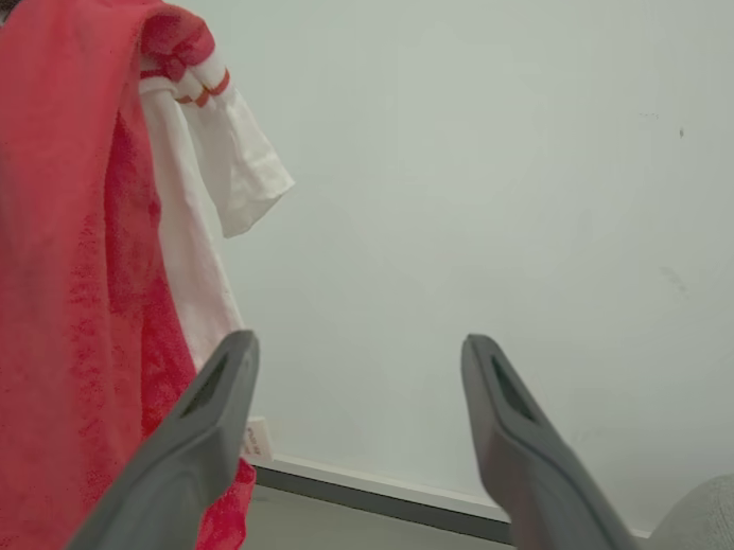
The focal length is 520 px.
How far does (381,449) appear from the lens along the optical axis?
0.79 m

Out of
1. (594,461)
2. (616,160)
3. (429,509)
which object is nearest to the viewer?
(616,160)

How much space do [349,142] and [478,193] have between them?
7.12 inches

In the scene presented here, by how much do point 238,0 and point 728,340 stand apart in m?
0.74

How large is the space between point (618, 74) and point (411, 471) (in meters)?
0.60

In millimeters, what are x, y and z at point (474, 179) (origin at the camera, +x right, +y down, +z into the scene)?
(129, -117, 649)

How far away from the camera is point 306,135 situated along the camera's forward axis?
706 mm

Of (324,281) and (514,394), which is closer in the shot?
(514,394)

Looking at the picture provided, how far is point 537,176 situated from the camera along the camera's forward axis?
62.5 centimetres

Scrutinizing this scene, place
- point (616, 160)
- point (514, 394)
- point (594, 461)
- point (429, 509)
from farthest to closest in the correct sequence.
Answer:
point (429, 509) > point (594, 461) > point (616, 160) > point (514, 394)

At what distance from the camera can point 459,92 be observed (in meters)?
0.63

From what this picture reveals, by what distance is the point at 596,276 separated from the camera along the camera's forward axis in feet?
2.06

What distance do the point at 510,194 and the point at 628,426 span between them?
33.9cm

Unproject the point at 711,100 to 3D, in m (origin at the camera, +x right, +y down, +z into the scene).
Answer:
(0.359, -0.184, 0.551)

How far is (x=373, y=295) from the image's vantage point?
2.393ft

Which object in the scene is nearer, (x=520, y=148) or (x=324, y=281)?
(x=520, y=148)

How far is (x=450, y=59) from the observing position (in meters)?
0.63

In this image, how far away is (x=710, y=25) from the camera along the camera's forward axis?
536 mm

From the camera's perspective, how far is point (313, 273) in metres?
0.75

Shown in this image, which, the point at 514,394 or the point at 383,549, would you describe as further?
the point at 383,549

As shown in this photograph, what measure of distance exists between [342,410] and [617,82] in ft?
1.87

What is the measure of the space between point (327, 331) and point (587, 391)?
0.37m

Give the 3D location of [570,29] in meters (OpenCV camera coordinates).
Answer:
(0.218, -0.267, 0.578)
